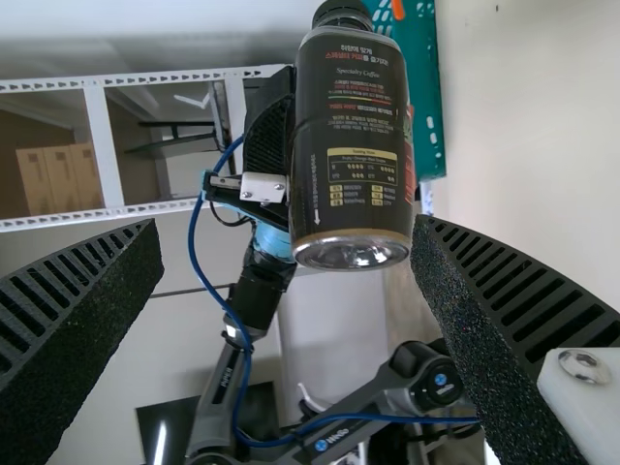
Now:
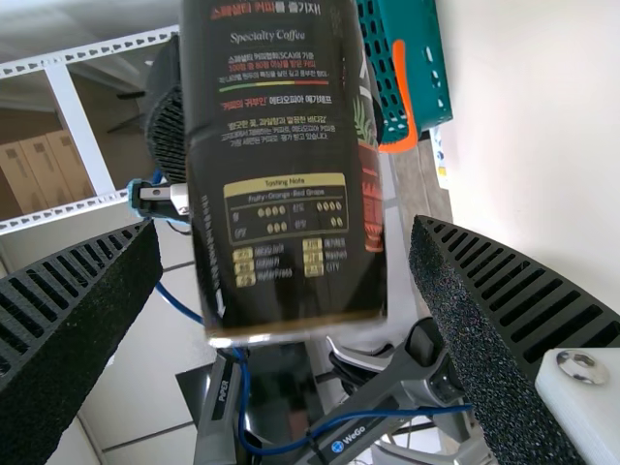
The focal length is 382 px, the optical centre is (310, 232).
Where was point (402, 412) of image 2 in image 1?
[384, 417]
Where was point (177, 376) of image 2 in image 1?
[137, 410]
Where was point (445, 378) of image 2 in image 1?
[424, 390]
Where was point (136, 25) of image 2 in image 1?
[169, 64]
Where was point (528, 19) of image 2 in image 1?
[511, 102]
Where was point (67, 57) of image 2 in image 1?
[106, 81]
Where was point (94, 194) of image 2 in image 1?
[103, 206]
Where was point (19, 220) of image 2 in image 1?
[25, 220]
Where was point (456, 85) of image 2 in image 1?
[452, 147]
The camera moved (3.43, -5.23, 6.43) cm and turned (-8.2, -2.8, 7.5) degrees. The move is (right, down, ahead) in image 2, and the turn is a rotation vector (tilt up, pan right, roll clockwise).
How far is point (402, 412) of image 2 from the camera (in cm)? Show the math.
Match in image 1: (384, 417)
Lens distortion: small
With the camera's turn undone = (384, 417) rotated by (8.2, 2.8, -7.5) degrees = (418, 344)
Parallax in y = 344 - 412 = -68 px
Pixels from centre = 344 - 232 = 112 px
Depth = (focal length * move down - pixels from centre * move ahead) / parallax = (382 * (-5.23) - 112 * 6.43) / (-68) = (-1997.86 - 720.16) / (-68) = -2718.02 / (-68) = 40.0 cm
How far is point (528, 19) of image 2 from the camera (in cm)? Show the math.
Match in image 1: (511, 102)
Lens distortion: small
With the camera's turn undone = (511, 102) rotated by (8.2, 2.8, -7.5) degrees = (526, 3)
Parallax in y = 3 - 19 = -16 px
Pixels from centre = 3 - 232 = -229 px
Depth = (focal length * move down - pixels from centre * move ahead) / parallax = (382 * (-5.23) - (-229) * 6.43) / (-16) = (-1997.86 - (-1472.47)) / (-16) = -525.39 / (-16) = 32.8 cm
